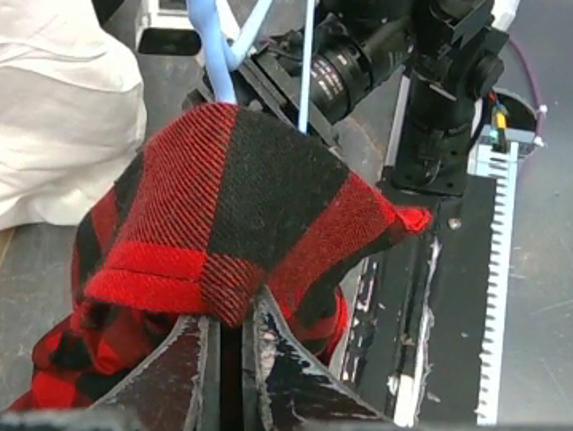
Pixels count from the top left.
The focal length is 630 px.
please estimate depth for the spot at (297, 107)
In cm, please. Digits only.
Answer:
36.0
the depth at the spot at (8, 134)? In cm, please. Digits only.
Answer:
48.6
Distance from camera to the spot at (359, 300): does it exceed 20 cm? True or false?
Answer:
True.
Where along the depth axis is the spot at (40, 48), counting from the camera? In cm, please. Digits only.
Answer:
40.7
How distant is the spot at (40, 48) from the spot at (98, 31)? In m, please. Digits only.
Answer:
0.041
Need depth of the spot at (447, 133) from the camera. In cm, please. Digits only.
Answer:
64.1
